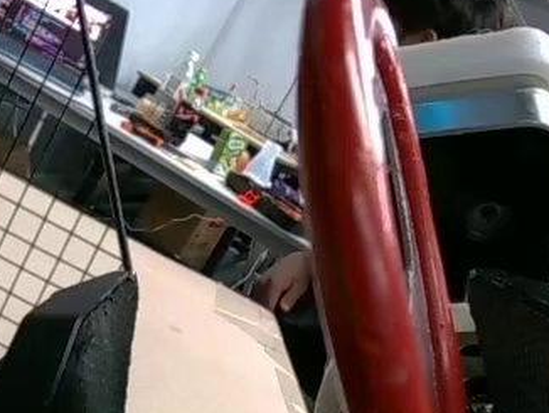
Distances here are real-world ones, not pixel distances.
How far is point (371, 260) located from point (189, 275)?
553 millimetres

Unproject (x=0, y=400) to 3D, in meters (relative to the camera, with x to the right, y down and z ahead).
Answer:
(-0.027, 0.019, 0.064)

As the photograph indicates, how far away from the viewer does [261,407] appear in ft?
1.383

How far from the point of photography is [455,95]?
0.381ft

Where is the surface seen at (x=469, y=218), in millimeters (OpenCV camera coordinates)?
(36, 2, 124)

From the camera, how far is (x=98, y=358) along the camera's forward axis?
0.258 feet

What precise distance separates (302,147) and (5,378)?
0.038 meters

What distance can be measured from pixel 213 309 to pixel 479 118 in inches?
17.72

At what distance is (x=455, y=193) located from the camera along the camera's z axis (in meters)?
0.120

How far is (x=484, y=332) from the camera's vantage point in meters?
0.114

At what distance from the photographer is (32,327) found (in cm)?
7.3

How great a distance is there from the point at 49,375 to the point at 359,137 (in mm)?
39

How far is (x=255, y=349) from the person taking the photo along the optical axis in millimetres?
513

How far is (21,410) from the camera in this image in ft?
0.204
